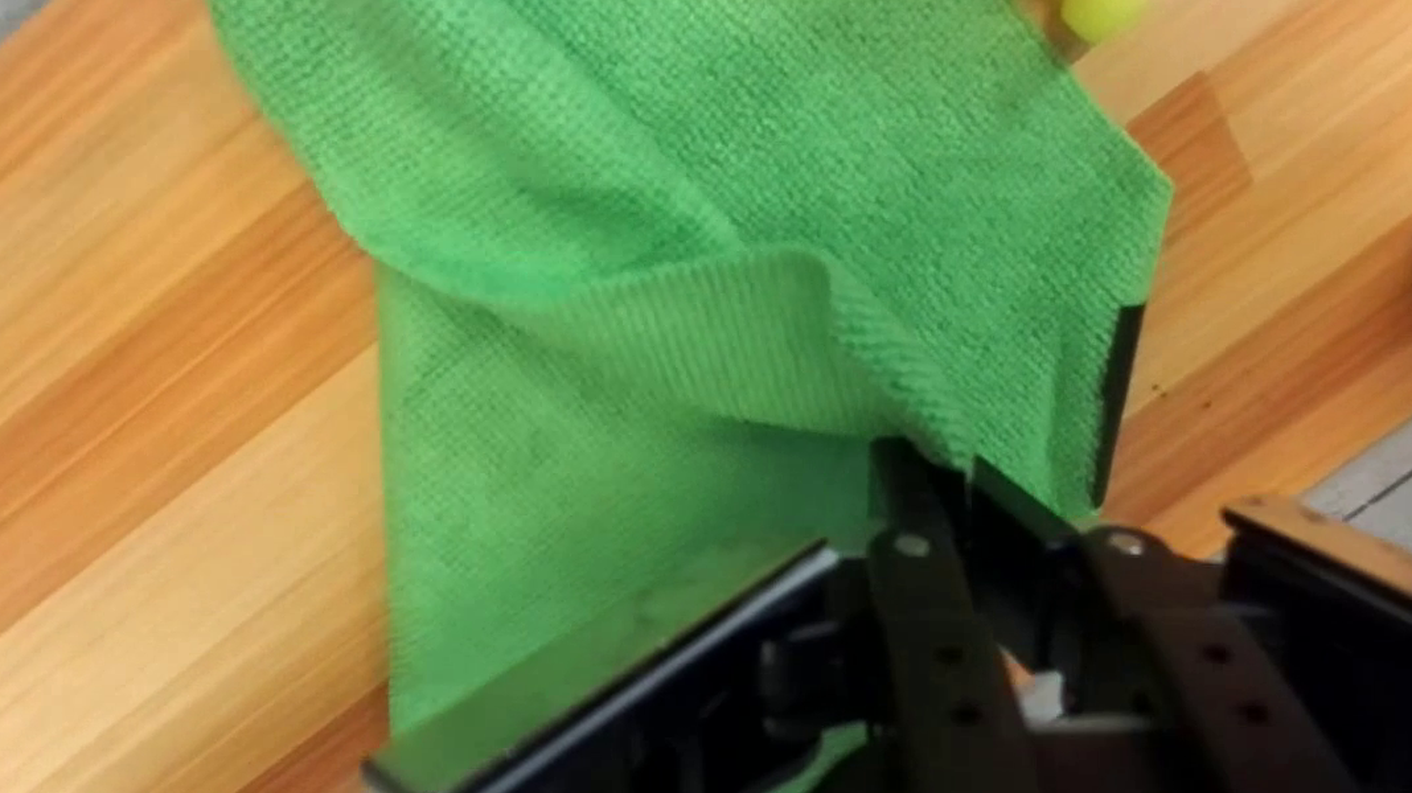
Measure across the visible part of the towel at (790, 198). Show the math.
True span ≈ 14.5 cm
Endpoints: (378, 305), (1104, 118)
Span in the image = sqrt((1104 - 378)^2 + (305 - 118)^2) = 750 px
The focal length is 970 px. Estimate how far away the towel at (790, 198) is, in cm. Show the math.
Depth = focal length * true span / span in the image = 970 * 14.5 / 750 = 18.8 cm
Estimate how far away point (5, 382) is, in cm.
18.6
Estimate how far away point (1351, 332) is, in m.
0.223
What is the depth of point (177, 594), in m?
0.207
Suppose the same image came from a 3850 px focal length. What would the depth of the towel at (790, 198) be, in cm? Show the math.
Depth = focal length * true span / span in the image = 3850 * 14.5 / 750 = 74.4 cm
